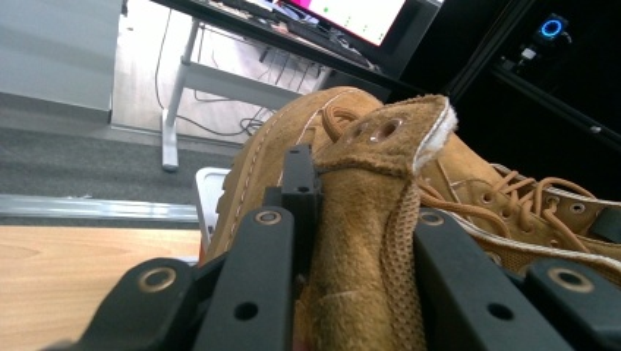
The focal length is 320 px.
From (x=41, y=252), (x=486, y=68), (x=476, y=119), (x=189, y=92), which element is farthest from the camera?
(x=189, y=92)

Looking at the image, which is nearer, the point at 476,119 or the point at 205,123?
the point at 476,119

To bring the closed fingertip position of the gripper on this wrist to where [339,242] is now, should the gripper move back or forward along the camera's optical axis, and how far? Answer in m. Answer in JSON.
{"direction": "back", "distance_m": 0.035}

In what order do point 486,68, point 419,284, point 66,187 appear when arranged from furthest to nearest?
point 486,68, point 66,187, point 419,284

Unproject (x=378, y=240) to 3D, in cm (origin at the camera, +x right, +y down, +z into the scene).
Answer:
(1.6, 1.5, 7.4)

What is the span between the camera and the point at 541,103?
3.735ft

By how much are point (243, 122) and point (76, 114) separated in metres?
0.932

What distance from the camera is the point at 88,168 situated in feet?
4.144

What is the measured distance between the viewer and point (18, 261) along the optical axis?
0.348m

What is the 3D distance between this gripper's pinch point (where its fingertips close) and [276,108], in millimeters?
1842

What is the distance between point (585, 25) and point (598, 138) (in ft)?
1.273

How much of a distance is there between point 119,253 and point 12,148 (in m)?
1.177

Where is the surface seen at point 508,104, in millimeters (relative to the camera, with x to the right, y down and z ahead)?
(810, -290, 1288)

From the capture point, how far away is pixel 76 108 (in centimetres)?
141.1

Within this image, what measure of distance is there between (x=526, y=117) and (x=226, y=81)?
4.547ft

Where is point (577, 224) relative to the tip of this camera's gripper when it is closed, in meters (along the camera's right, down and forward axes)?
(0.196, 0.036, 0.131)

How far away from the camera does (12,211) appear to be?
3.333 feet

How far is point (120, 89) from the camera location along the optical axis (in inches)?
69.03

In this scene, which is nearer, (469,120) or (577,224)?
(577,224)

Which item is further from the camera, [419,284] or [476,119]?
[476,119]

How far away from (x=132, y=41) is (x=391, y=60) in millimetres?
1747

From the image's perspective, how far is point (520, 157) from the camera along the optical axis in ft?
4.193

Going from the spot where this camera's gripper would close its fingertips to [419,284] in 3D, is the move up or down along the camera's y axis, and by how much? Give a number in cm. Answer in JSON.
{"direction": "down", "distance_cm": 2.2}

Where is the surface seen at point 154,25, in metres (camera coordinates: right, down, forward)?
(-0.951, -0.917, 1.926)

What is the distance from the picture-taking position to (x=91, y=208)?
3.761 ft

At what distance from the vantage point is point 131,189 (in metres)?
1.287

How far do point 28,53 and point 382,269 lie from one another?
1.666 m
